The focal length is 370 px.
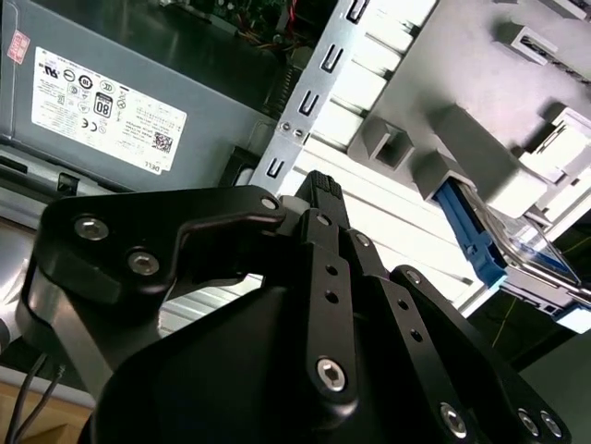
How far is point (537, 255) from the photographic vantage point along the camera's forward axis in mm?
278

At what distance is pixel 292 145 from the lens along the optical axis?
0.184 meters

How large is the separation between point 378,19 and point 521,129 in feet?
0.556

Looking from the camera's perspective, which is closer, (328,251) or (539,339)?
(328,251)

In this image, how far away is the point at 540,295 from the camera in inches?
10.05

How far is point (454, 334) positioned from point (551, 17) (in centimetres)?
31.4

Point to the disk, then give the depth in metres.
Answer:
[476, 240], 0.269 metres

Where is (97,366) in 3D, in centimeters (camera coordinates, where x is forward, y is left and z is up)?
(6.5, 3.5, -2.6)

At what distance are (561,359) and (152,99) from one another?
204.0cm

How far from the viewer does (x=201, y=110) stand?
0.626 feet

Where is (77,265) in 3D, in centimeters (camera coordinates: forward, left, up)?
(6.8, 4.0, -0.9)

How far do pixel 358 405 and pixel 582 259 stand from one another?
1775 mm

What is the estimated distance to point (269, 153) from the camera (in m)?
0.186

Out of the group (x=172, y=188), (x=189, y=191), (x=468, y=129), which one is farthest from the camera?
(x=468, y=129)

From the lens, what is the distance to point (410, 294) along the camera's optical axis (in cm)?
10.4

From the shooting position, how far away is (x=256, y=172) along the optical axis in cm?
19.3

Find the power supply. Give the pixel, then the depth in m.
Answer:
[102,111], 0.193 m

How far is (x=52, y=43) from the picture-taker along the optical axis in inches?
6.92

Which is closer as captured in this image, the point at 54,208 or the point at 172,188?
the point at 54,208
